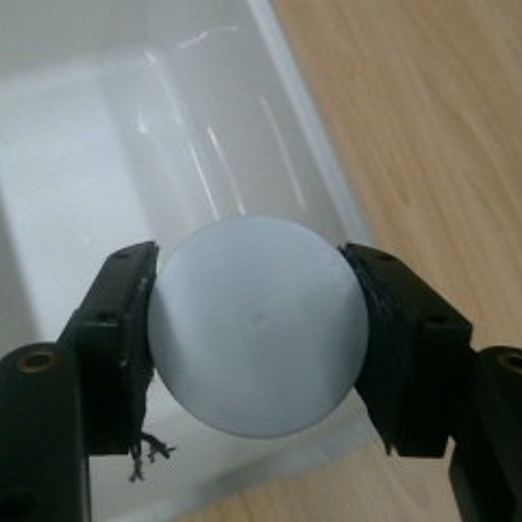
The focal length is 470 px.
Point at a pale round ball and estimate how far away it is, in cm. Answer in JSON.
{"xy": [259, 327], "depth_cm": 8.5}
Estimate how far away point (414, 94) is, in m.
0.314
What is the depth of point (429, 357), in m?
0.072
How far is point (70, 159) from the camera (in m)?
0.279
